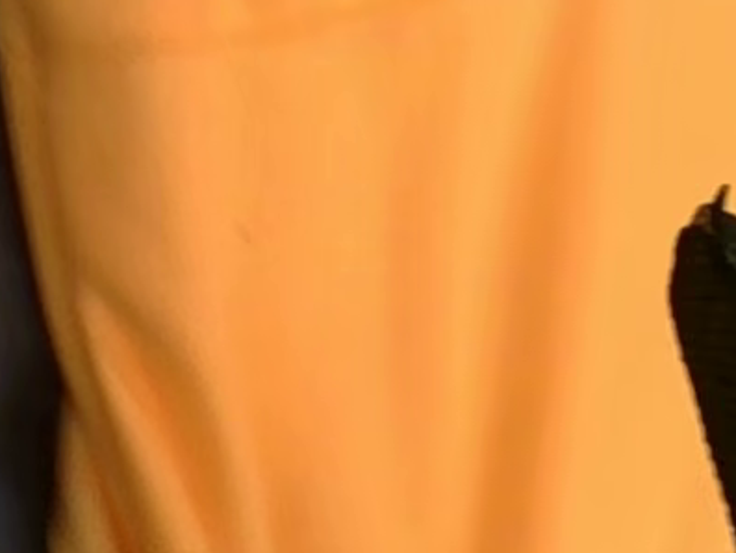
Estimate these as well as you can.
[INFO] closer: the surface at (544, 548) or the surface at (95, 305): the surface at (95, 305)
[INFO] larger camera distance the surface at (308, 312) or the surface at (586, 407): the surface at (586, 407)
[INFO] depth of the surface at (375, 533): 18.9 cm
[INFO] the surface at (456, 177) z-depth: 19.8 cm
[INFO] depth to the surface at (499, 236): 20.6 cm
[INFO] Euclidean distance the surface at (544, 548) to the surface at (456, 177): 6.9 cm
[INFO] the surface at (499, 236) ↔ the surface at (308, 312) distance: 4.4 cm
